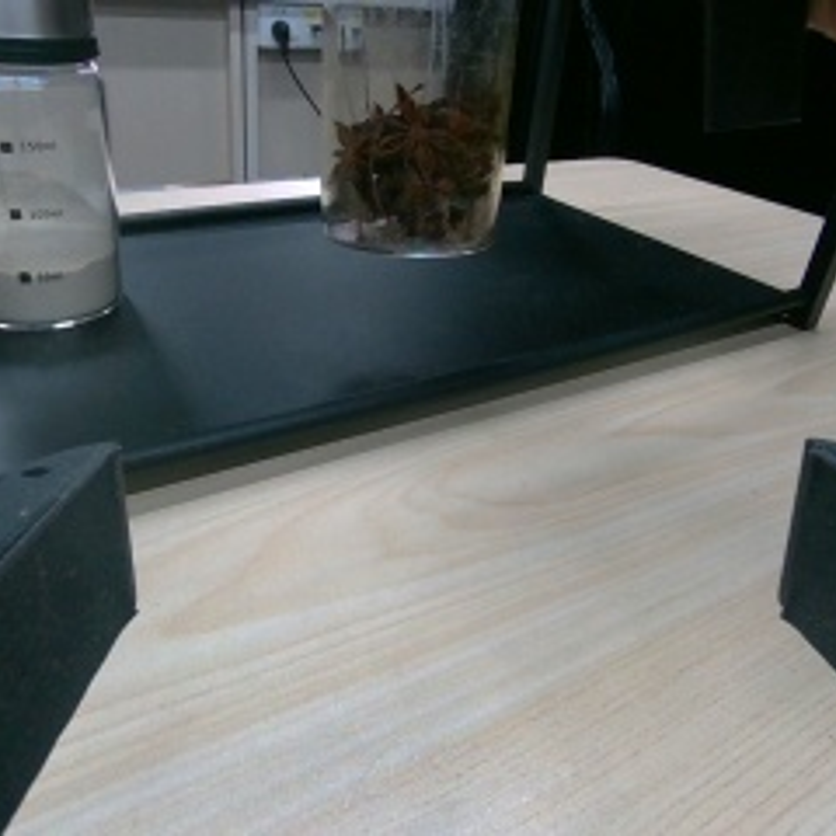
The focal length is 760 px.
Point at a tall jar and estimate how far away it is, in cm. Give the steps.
Position in the image: (419, 53)
Endpoints: (325, 127), (503, 127)
Size in the image = 503 - 325 = 178 px
Actual size ~ 6.0 cm
Distance = focal length * actual size / size in the image = 760 * 6.0 / 178 = 25.6 cm
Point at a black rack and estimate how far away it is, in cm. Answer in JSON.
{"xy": [287, 339], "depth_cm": 27.9}
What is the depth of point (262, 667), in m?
0.162
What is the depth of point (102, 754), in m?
0.141
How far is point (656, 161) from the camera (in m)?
1.326
